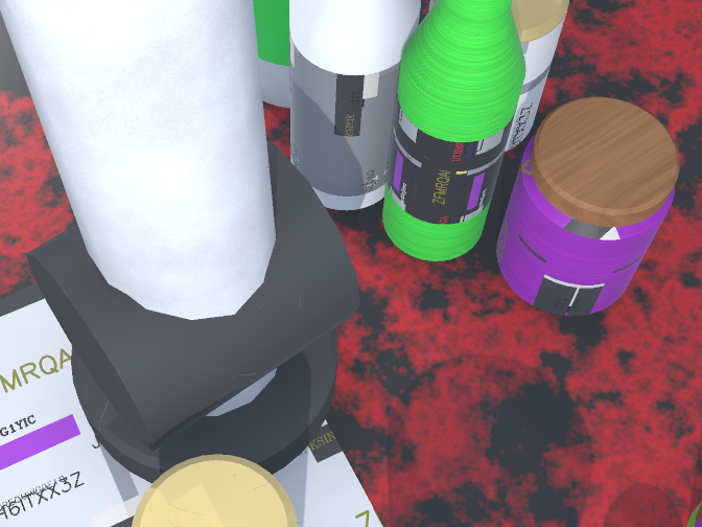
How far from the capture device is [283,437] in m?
0.536

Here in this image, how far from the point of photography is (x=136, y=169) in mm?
367

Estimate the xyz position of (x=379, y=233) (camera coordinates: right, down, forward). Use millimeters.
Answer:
(17, -17, 639)

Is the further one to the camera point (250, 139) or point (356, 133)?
point (356, 133)

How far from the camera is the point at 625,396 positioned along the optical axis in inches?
23.39

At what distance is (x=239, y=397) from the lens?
0.533 meters

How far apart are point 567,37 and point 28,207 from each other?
36.2cm

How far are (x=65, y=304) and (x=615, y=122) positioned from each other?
284mm

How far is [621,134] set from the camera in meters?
0.548

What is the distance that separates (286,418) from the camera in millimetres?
540

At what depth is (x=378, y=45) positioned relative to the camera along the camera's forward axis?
524 millimetres

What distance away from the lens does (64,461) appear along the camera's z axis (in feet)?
1.839

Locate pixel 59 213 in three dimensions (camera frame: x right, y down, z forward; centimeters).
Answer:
(-17.2, -2.9, 63.7)

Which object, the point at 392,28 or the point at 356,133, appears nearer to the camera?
the point at 392,28

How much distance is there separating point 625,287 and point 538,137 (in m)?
0.113

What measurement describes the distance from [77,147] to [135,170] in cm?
2.1

